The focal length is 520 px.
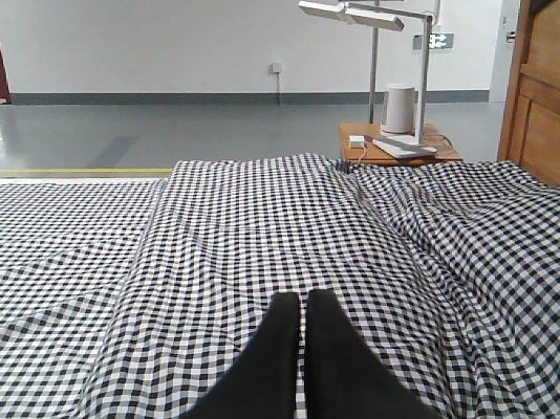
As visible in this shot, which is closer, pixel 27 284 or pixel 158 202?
pixel 27 284

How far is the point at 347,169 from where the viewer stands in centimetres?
151.8

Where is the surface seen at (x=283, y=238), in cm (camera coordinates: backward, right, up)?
(-102.2, 0.7, -5.8)

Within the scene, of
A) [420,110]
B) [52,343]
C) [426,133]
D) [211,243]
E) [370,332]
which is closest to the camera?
[370,332]

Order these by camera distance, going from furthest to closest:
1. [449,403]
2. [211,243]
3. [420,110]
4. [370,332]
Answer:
[420,110] > [211,243] > [370,332] > [449,403]

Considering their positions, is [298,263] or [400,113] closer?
[298,263]

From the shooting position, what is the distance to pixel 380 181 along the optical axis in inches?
55.69

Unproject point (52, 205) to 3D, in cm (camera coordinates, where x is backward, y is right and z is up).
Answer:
(-141.7, -60.5, 1.0)

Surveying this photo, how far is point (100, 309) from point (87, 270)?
0.16m

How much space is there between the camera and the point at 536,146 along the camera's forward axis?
143.2 cm

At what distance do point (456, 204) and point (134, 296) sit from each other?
2.667ft

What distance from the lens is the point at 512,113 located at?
61.71 inches

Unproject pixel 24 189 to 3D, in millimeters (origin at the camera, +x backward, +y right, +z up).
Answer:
(-1538, -737, 60)

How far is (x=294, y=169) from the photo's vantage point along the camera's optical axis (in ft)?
4.54

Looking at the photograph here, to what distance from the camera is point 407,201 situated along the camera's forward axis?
1.25m

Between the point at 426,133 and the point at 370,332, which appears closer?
the point at 370,332

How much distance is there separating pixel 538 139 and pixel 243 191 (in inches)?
32.92

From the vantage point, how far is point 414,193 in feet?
4.26

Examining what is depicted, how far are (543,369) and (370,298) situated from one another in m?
0.25

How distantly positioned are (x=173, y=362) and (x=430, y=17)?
4.560 ft

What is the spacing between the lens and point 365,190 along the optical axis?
136.6 centimetres

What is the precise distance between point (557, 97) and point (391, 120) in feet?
2.45

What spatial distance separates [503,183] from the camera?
4.590ft
